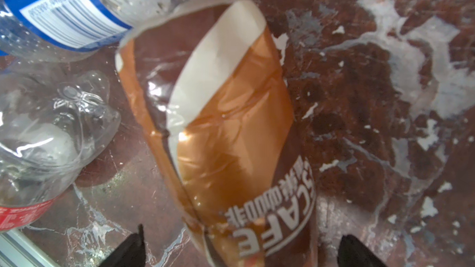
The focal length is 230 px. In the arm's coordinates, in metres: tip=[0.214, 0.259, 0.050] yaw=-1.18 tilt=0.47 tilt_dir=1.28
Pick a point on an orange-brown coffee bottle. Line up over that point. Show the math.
Orange-brown coffee bottle: at (230, 136)
Where the gripper would land: (235, 245)
Error right in the picture ≈ 0.005 m, ignoring height (the point only appears left of the landing spot because of the viewpoint)
Error up in the picture ≈ 0.048 m
Picture right, in the arm's axes = (cos(yaw), sin(yaw)) = (cos(-1.18), sin(-1.18)) = (0.381, -0.925)
Picture up, in the arm's axes = (-sin(yaw), cos(yaw)) = (0.925, 0.381)
Move = error right × picture right + error up × picture up = 0.005 × (0.381, -0.925) + 0.048 × (0.925, 0.381) = (0.046, 0.014) m
New position = tip + move = (0.214, 0.259) + (0.046, 0.014) = (0.260, 0.273) m
Distance to move = √(0.046² + 0.014²) = 0.048 m
Lined up already (within 0.02 m)? 0.048 ≥ 0.02, so no
